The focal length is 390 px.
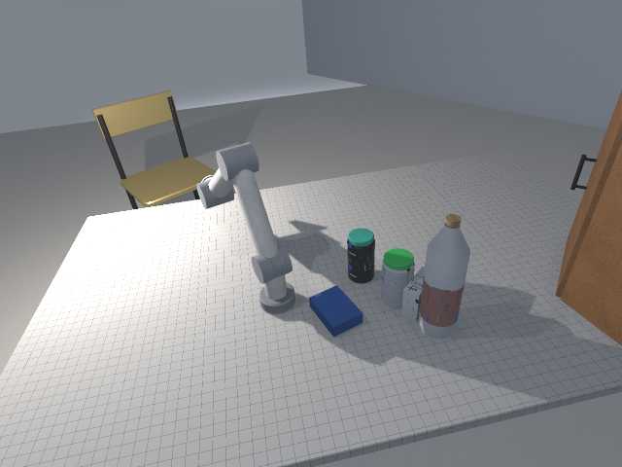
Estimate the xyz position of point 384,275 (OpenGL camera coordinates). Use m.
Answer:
(0.185, -0.106, -0.976)

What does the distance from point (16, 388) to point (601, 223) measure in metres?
1.364

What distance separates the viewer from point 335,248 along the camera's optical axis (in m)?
1.244

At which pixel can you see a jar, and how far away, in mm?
(361, 255), 1035 mm

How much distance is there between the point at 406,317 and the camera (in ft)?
3.223

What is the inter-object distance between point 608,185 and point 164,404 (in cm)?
104.1

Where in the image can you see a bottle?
[443, 279]

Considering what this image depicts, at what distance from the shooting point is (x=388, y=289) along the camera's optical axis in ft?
3.230

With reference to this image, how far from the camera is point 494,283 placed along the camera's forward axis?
1058 mm

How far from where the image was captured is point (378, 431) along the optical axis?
750 mm

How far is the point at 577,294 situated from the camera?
3.080ft

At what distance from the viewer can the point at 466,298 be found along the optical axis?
102.2 cm

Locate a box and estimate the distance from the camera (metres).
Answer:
(335, 310), 0.972 metres

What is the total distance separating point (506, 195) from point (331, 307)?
0.874 m

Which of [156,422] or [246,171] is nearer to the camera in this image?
[156,422]

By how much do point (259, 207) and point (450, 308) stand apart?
0.499m

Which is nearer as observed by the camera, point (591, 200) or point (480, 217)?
point (591, 200)

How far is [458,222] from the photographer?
770 millimetres

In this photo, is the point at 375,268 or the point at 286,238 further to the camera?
the point at 286,238

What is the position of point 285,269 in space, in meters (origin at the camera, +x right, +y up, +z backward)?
(-0.065, -0.091, -0.973)
